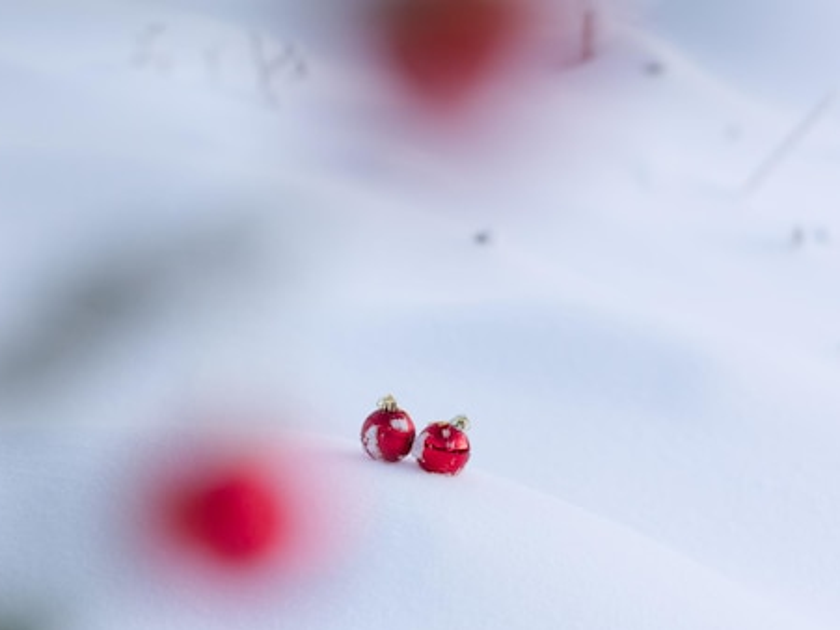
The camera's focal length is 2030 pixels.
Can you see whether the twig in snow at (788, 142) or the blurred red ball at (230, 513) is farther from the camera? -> twig in snow
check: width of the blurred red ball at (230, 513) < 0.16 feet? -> Yes
